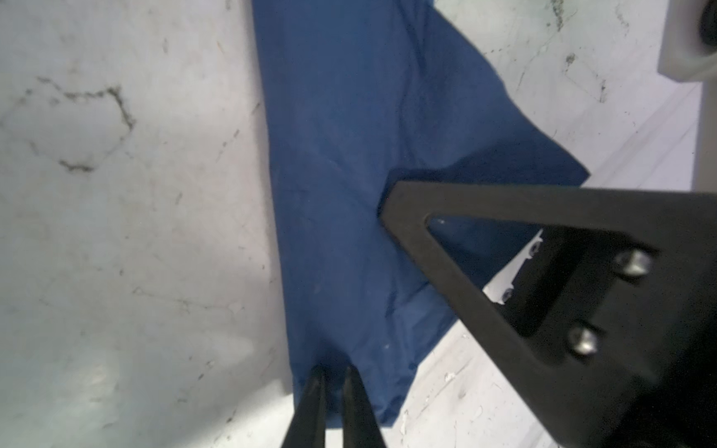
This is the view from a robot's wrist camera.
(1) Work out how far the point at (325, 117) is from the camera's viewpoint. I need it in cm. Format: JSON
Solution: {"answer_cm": 8.9}
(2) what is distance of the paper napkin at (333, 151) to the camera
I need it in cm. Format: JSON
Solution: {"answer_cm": 9.1}
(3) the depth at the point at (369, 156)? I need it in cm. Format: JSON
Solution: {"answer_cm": 9.6}
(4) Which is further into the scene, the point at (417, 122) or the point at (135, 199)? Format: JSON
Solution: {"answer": "point at (417, 122)"}
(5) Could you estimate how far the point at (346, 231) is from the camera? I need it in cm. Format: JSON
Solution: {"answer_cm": 9.9}
